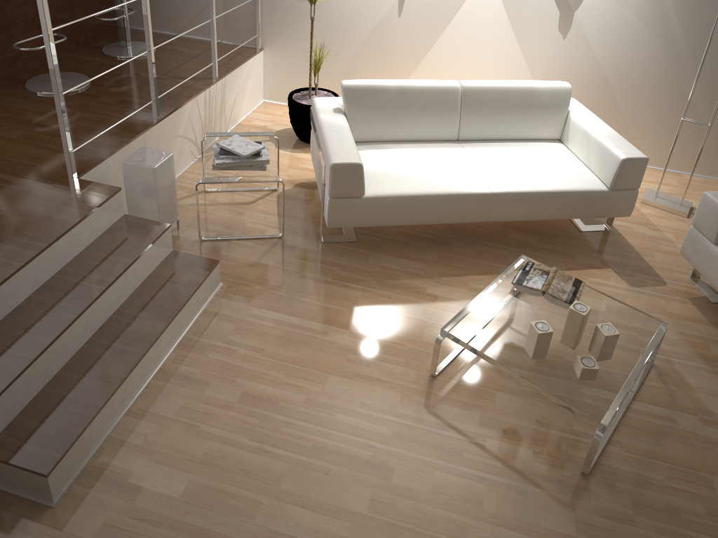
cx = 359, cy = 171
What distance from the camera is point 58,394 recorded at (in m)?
2.23

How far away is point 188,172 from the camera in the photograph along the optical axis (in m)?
4.02

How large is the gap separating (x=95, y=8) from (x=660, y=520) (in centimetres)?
482

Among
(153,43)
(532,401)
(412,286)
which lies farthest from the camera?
(153,43)

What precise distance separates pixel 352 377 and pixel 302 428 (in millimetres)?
323

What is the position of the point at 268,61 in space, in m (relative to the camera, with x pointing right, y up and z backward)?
(-0.74, 0.89, -5.00)

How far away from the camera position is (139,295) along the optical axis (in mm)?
2727

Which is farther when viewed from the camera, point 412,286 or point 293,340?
point 412,286

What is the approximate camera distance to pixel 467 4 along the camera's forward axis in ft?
14.4

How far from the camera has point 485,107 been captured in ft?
12.3

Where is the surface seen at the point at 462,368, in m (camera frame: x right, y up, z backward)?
(0.45, -0.86, -2.68)

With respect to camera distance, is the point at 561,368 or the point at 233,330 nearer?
the point at 561,368

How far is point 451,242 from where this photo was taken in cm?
352

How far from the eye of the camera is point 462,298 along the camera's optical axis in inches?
122

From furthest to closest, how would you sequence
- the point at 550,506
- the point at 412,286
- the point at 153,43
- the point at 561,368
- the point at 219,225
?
the point at 153,43
the point at 219,225
the point at 412,286
the point at 561,368
the point at 550,506

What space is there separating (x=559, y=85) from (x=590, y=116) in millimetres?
275

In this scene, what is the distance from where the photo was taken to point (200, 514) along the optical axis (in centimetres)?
203

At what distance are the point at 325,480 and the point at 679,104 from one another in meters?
3.54

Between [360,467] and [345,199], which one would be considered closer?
[360,467]

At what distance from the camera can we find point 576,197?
340 centimetres

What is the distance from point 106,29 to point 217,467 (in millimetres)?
3908

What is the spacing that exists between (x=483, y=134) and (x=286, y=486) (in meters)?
2.36

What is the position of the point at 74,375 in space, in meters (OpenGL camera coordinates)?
(-1.07, -0.77, -2.31)
